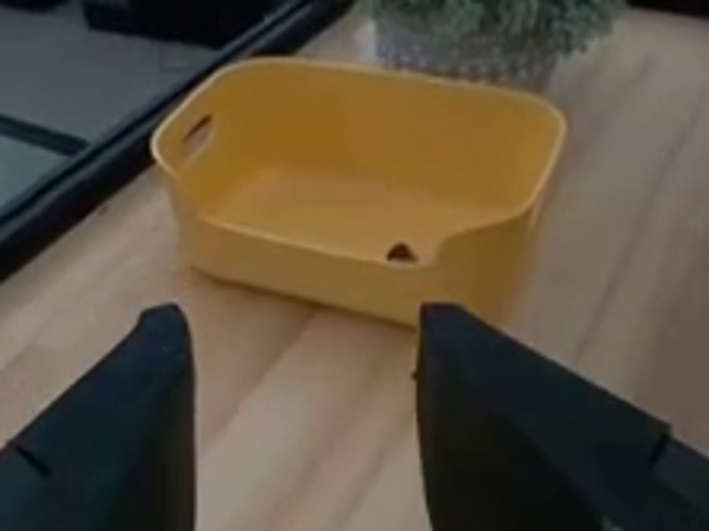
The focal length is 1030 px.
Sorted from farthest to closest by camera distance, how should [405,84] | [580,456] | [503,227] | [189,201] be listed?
[405,84]
[189,201]
[503,227]
[580,456]

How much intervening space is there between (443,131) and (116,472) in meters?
0.40

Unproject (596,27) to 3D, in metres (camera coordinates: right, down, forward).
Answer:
(0.109, -0.111, 0.489)

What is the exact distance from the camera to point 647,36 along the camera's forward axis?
0.62 metres

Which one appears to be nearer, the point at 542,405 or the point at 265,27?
the point at 542,405

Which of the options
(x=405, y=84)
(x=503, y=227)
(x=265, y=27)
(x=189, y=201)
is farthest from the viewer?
(x=265, y=27)

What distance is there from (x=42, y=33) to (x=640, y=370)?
99.41 inches

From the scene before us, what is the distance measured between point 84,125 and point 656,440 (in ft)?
7.45

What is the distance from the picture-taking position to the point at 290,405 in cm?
37.7

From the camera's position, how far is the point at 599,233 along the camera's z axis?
0.46 metres

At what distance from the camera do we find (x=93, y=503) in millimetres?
65

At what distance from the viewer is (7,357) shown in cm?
39.6

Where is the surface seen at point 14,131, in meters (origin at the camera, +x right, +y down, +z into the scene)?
(-0.768, -0.300, 2.229)

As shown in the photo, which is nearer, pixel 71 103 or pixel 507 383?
pixel 507 383

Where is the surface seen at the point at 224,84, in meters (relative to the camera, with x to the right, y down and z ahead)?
(-0.060, -0.082, 0.460)

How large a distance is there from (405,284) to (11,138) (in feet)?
6.55

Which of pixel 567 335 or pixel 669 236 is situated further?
pixel 669 236

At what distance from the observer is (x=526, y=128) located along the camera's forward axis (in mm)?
433

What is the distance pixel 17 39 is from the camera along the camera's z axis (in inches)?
103.55

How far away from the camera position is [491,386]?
3.46 inches

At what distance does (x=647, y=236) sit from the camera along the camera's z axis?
1.505ft

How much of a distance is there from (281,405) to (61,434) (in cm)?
30.4

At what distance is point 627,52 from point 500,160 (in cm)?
19.2
